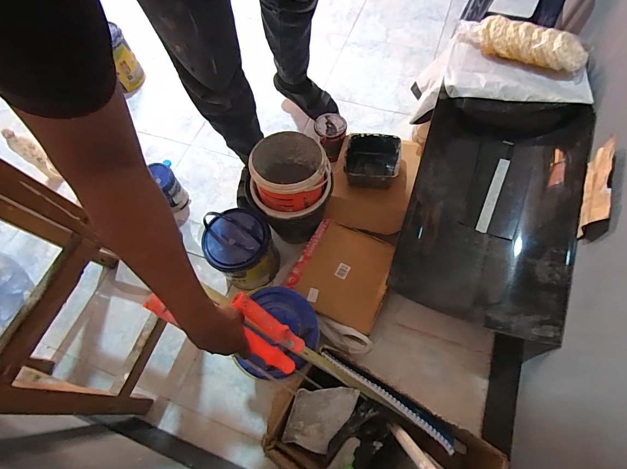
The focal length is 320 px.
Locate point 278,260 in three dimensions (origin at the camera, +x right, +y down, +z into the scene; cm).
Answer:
(-11.2, 8.5, 102.4)

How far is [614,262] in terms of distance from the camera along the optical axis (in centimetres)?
53.8

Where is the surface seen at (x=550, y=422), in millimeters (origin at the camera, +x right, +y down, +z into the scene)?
(424, 336, 568)

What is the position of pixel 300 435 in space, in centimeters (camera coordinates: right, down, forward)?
(-2.8, 42.9, 67.7)

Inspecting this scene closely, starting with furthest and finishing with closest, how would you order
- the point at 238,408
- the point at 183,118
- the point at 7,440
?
1. the point at 183,118
2. the point at 238,408
3. the point at 7,440

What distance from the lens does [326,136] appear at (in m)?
1.048

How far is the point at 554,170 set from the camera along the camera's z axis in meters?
0.701

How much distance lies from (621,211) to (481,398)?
1.741ft

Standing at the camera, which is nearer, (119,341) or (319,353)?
(319,353)

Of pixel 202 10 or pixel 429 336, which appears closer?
pixel 202 10

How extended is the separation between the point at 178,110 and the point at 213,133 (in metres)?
0.187

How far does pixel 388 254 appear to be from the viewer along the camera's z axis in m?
0.910

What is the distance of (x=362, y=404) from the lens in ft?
2.158

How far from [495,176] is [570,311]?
0.376 m

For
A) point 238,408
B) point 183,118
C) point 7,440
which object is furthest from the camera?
point 183,118

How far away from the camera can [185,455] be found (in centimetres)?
77.4

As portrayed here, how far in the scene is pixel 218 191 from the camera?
1.127m

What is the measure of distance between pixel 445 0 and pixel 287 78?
1.004 metres

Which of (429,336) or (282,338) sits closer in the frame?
(282,338)

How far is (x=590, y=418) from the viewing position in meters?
0.505

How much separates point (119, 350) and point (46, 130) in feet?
2.641

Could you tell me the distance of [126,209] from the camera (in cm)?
41.7

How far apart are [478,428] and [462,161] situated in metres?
0.671
